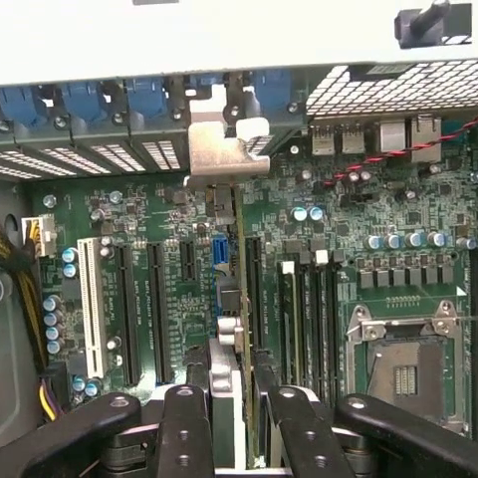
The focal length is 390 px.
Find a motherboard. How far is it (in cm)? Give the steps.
Position in the image: (349, 273)
Opposite edges: (44, 307), (474, 280)
Span in the image = √((474 − 44)² + (307 − 280)²) = 431 px
Physical span ≈ 27.4 cm
Depth = focal length × physical span / span in the image = 390 × 27.4 / 431 = 24.8 cm
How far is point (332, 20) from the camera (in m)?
0.096
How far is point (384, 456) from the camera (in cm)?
9.5
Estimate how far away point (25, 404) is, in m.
0.232
